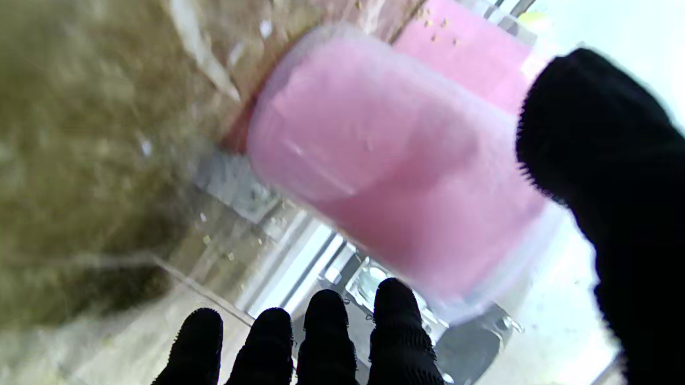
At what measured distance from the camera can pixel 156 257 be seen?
0.110 m

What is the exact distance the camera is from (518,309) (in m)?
0.433

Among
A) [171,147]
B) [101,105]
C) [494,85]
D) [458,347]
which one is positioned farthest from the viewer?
[458,347]

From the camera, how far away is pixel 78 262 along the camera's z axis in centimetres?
7.8

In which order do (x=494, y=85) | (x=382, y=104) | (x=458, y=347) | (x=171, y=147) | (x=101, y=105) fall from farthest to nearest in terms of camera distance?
(x=458, y=347)
(x=494, y=85)
(x=382, y=104)
(x=171, y=147)
(x=101, y=105)

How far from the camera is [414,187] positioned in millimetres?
102

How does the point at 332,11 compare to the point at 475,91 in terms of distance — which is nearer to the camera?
the point at 332,11

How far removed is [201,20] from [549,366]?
0.515 m

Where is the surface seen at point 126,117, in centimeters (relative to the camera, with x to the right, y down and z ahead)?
(-4.0, -1.4, 6.6)

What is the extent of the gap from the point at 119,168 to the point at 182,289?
9.0cm

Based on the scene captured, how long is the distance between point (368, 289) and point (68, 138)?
1.442 feet

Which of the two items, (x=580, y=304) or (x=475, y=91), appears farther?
(x=580, y=304)

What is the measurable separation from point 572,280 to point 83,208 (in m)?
0.495

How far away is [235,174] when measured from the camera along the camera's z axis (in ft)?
0.406

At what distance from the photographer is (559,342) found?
0.429 meters

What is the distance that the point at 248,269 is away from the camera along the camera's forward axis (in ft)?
0.769

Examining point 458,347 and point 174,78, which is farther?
point 458,347

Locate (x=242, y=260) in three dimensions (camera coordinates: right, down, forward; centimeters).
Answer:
(-5.7, 3.9, 20.1)

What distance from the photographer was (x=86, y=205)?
0.230 ft

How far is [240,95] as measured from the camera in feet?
0.316

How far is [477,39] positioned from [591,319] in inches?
15.51

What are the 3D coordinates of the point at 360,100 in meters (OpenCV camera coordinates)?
(0.005, -0.027, 0.107)

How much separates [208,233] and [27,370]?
6.5 cm
